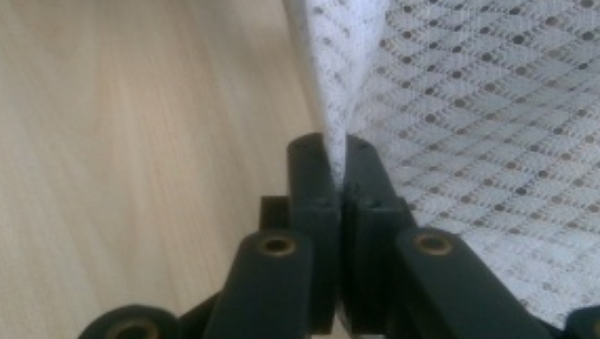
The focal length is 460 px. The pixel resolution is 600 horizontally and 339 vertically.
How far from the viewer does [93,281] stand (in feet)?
0.487

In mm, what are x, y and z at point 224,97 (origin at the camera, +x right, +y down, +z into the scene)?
(-28, -26, 166)

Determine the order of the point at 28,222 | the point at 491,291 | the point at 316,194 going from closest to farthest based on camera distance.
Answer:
1. the point at 491,291
2. the point at 316,194
3. the point at 28,222

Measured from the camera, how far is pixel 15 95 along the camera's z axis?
0.508 ft

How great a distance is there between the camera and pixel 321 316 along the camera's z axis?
8.0cm

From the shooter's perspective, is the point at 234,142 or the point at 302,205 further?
the point at 234,142

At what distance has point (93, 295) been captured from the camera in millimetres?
148

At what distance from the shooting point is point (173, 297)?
0.152m

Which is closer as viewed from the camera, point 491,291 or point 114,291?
point 491,291

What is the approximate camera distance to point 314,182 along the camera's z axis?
0.287 ft

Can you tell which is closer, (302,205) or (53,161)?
(302,205)

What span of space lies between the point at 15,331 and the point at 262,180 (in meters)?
0.091

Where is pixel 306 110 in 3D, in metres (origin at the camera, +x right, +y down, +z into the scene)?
(0.002, -0.022, 0.170)

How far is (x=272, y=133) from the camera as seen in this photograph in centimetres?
16.7

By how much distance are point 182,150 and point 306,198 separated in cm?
9.0

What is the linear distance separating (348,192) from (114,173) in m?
0.101

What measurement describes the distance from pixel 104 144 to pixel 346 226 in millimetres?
107

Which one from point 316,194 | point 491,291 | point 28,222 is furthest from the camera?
point 28,222

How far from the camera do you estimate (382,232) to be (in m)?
0.079

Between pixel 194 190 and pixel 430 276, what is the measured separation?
109 mm

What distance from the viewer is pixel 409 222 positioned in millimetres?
81

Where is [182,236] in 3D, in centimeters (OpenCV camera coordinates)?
(-4.0, 2.3, 15.5)
